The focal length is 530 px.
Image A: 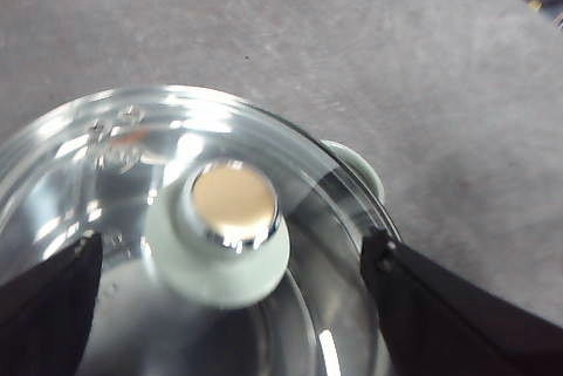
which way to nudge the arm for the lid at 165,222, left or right left
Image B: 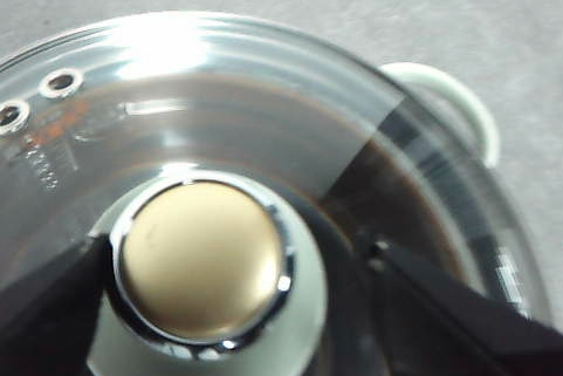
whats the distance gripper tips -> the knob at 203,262 10mm
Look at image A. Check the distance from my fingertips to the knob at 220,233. 93mm
